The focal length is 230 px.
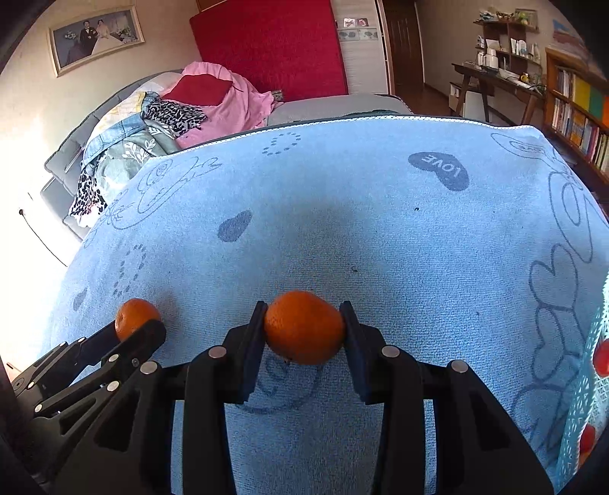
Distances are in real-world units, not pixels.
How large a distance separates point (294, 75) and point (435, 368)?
302.8 cm

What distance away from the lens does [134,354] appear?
9.6 cm

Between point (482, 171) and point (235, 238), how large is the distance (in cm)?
26.2

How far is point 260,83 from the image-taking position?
236.5 cm

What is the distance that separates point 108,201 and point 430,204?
1.037 meters

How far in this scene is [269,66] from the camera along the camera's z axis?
217.5 cm

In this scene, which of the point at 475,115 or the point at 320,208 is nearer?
the point at 320,208

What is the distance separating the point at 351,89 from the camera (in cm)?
247.9

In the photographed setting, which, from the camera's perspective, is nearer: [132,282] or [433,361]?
[433,361]

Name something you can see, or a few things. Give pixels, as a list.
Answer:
- pale turquoise lattice plastic basket (579, 399)

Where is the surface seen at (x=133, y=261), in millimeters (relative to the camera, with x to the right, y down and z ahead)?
(-183, 12, 208)

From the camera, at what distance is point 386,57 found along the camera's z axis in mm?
2114

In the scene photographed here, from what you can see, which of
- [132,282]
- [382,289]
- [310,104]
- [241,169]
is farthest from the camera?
[310,104]

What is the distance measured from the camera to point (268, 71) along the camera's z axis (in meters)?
2.223

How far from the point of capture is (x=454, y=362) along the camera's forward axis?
64 millimetres

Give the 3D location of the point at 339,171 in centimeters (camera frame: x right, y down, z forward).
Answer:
(3.9, -8.0, 22.9)

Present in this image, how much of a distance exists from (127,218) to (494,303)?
0.415m

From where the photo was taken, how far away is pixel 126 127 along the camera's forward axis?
0.740 metres
